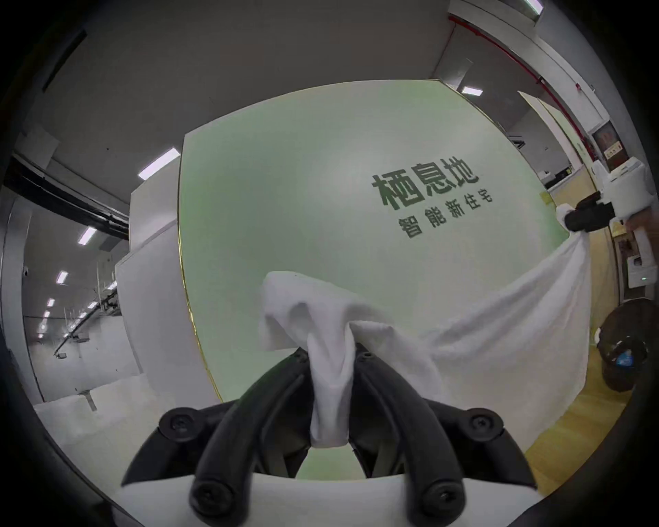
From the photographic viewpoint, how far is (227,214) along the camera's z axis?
13.85 inches

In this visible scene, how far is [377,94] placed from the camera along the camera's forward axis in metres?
0.505

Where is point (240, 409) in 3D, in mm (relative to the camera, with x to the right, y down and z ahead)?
(-32, 52, 52)

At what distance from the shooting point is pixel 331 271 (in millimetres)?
339

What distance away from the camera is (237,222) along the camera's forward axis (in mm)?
348

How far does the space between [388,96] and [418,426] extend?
32.21 inches

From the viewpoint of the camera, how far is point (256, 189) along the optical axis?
14.88 inches

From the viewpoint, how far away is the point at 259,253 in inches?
13.19

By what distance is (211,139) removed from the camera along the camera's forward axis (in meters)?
0.417

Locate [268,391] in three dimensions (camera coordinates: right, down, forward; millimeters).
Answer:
(-24, 51, 65)

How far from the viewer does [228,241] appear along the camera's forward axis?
33.7 cm

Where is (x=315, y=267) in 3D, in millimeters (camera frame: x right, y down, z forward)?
(-25, 5, 339)

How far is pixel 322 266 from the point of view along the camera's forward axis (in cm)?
34.0
